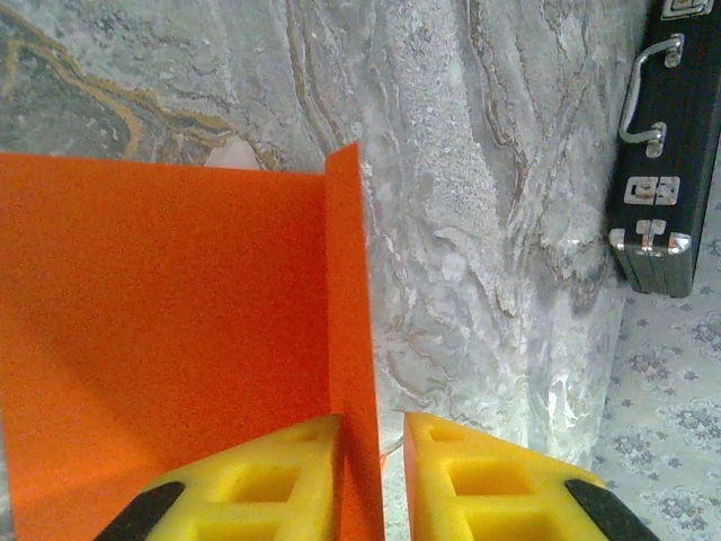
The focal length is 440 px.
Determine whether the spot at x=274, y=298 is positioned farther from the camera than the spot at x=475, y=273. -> no
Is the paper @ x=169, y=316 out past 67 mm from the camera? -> yes
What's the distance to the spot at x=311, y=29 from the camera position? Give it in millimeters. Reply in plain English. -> Close to 141 mm.
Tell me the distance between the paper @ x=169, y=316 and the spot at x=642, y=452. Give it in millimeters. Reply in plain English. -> My estimate is 688 mm.
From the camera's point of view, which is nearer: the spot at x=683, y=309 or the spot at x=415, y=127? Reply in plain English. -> Pretty sure it's the spot at x=415, y=127.
